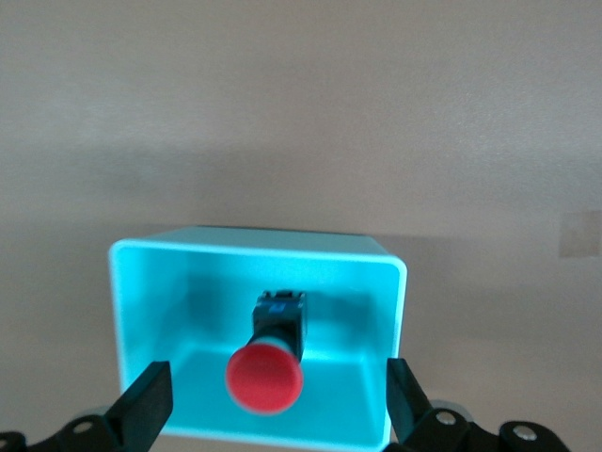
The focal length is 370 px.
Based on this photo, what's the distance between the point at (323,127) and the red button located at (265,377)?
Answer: 5.8 in
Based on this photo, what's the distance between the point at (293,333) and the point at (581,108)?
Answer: 8.3 in
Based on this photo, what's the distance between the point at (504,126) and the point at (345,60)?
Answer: 4.0 in
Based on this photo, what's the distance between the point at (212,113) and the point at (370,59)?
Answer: 4.0 in
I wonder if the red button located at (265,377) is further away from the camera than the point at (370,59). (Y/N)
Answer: N
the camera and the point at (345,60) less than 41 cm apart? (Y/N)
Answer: Y
